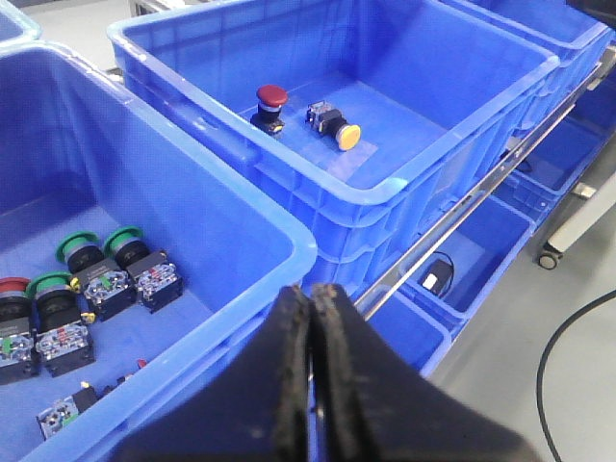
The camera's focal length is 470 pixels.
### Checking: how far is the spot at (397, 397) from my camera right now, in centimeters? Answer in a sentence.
The distance between the lens and the spot at (397, 397) is 6.6 cm.

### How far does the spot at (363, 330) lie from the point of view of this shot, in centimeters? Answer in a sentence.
Looking through the camera, the spot at (363, 330) is about 8.8 cm away.

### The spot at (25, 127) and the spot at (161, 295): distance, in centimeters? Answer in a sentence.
The distance separating the spot at (25, 127) and the spot at (161, 295) is roughly 19.6 cm.

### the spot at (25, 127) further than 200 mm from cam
Yes.

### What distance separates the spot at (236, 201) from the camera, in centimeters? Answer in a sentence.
Seen from the camera, the spot at (236, 201) lies at a depth of 32.6 cm.

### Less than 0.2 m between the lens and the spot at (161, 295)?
No.

